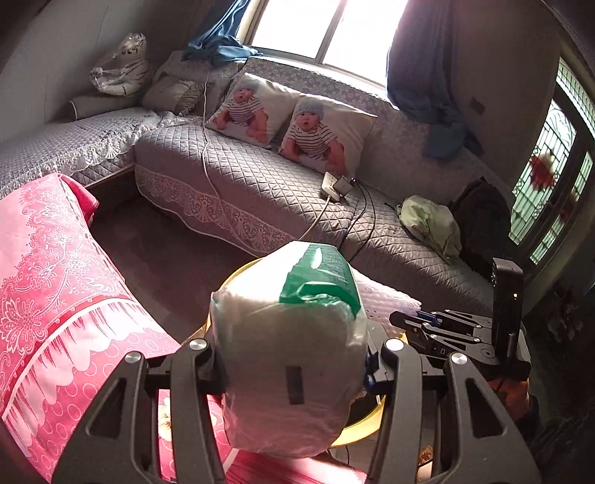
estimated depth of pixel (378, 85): 50.6 inches.
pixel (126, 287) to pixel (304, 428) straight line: 11.6 inches.
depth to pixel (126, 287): 9.6 inches.
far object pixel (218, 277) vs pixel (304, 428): Pixel (218, 277).
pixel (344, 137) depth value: 37.3 inches.
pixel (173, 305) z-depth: 28.7 inches.
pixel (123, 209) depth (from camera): 37.2 inches.
